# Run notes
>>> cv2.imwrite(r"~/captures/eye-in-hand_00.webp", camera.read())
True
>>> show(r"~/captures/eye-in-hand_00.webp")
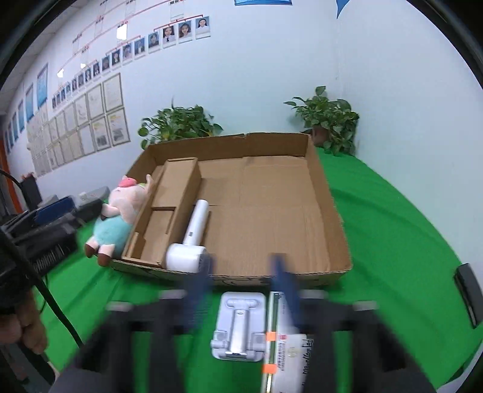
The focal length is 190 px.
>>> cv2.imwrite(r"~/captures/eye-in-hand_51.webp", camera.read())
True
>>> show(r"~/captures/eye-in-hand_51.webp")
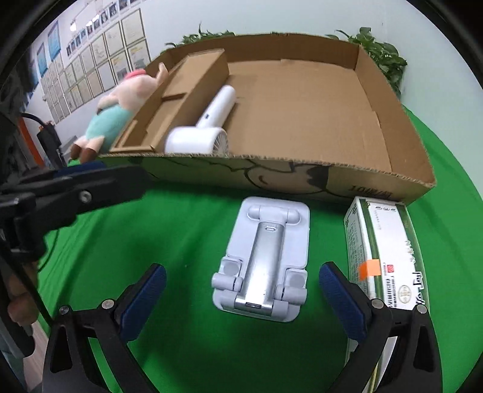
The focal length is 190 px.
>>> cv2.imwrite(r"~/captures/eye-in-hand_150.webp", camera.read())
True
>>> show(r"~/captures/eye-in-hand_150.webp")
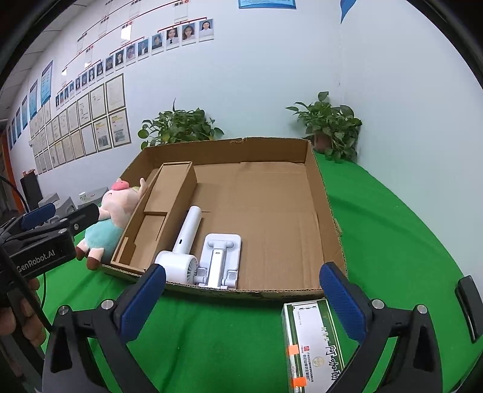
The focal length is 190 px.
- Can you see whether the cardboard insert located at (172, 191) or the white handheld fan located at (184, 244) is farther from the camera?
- the cardboard insert
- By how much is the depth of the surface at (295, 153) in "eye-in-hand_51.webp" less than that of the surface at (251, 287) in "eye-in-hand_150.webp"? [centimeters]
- 7.0 centimetres
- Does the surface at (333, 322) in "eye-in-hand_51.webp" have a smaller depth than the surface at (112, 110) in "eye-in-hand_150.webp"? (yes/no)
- yes
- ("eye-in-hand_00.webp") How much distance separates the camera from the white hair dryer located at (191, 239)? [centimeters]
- around 31.3 centimetres
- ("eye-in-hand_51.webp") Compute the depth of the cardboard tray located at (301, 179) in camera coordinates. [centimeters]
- around 13.7 centimetres
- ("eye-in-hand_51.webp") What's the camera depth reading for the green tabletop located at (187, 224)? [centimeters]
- around 16.4 centimetres
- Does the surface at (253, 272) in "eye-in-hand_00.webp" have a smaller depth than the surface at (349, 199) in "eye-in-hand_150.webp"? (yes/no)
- yes
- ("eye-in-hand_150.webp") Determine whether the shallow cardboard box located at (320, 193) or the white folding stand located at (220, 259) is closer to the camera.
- the white folding stand
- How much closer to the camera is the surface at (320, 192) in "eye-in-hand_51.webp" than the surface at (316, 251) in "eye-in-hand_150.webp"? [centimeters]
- 13.6 centimetres
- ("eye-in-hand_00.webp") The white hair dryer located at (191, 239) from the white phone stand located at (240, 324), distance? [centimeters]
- around 16.7 centimetres
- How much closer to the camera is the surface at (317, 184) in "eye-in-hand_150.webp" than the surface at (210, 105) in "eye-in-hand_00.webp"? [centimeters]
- 82.4 centimetres
